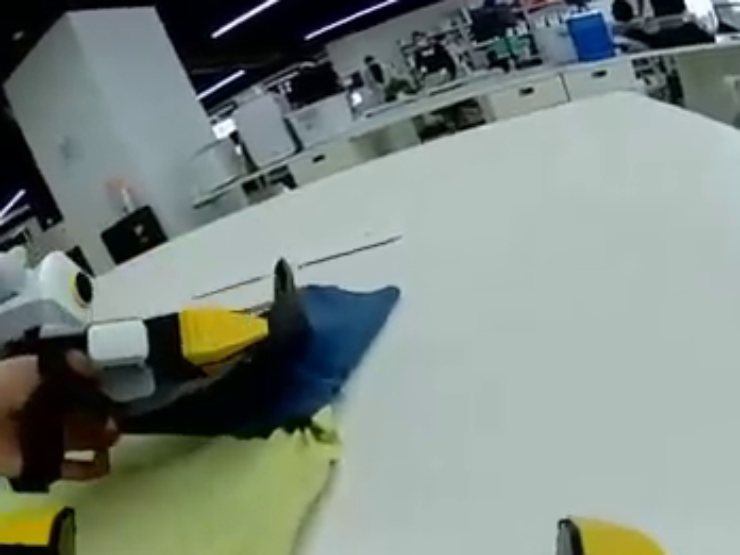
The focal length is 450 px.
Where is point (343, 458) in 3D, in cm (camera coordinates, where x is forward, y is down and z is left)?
(19.8, 8.5, 1.1)

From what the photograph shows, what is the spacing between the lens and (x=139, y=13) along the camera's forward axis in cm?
278.5

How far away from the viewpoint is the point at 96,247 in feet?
9.399

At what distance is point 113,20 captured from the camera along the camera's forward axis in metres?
2.526

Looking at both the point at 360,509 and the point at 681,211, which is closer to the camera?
the point at 360,509

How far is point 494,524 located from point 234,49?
6192 mm

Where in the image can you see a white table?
(711, 296)

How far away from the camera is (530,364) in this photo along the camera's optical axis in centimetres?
21.1

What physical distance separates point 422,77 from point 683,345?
5.732 m

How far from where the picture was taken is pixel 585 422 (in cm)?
16.3

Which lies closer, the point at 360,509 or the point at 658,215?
the point at 360,509

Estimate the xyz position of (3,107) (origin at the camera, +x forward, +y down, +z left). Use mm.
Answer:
(2672, -1559, 3041)

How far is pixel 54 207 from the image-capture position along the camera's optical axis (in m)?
2.910

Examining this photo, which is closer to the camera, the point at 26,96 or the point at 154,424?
the point at 154,424

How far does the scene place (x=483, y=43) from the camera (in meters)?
5.095

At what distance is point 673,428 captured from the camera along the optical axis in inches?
5.44

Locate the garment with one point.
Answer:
(317,339)

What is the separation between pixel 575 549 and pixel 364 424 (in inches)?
5.80

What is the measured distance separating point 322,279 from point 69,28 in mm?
3128
